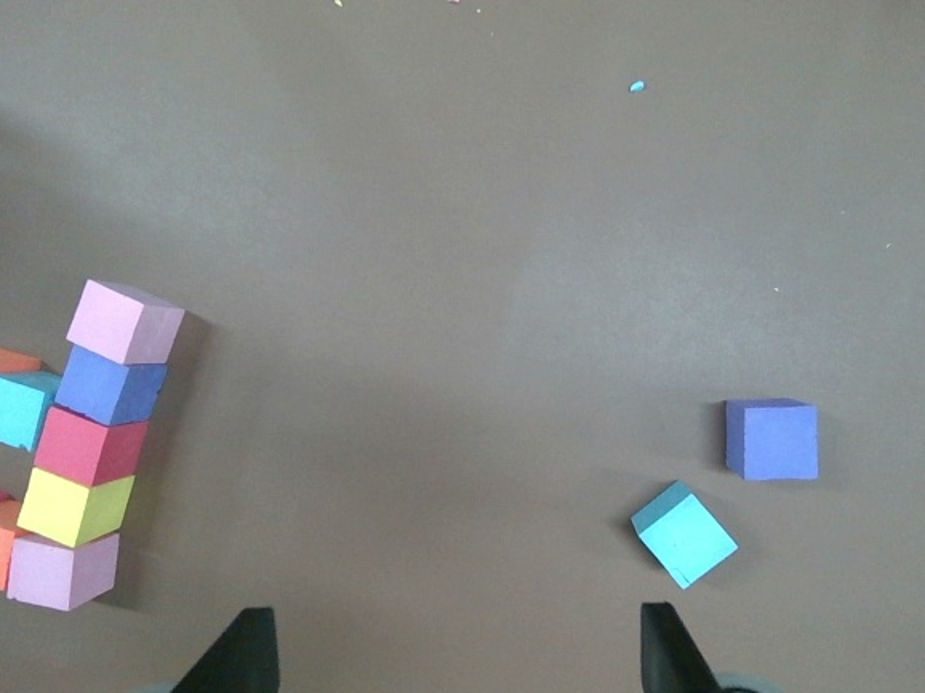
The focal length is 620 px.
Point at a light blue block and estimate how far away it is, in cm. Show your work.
Pixel: (677, 527)
Opposite edges: (653, 499), (712, 569)
Apparent span = sqrt((712 - 653)**2 + (569 - 499)**2) = 92 px
Actual span ~ 7.6 cm
Depth = focal length * actual span / apparent span = 620 * 7.6 / 92 = 51.2 cm
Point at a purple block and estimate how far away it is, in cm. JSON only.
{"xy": [58, 576], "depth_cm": 57.0}
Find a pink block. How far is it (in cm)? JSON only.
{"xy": [122, 324], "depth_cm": 55.0}
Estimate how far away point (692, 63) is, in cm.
55.3
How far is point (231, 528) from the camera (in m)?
0.618
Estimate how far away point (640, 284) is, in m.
0.568
